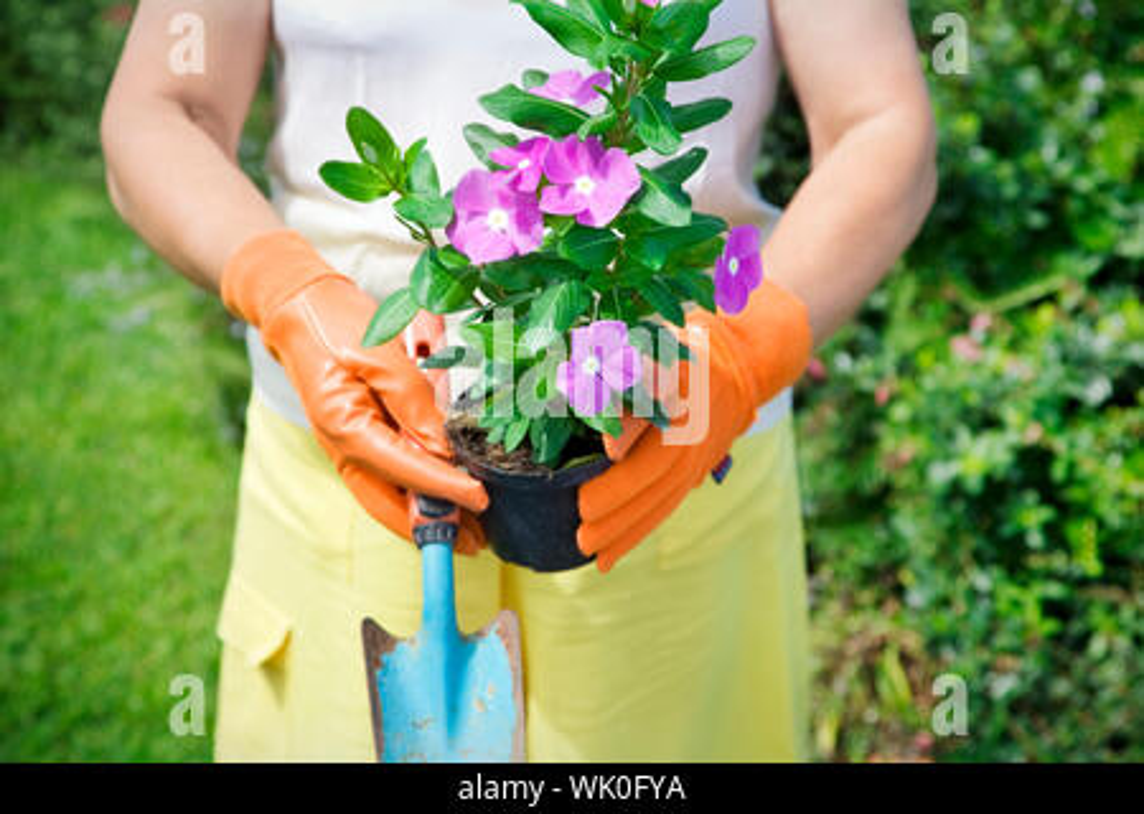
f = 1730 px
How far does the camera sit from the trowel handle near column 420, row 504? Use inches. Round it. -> About 43 in.
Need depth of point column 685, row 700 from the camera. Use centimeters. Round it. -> Depth: 122 cm.
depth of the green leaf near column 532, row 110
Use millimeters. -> The green leaf near column 532, row 110 sits about 931 mm away.
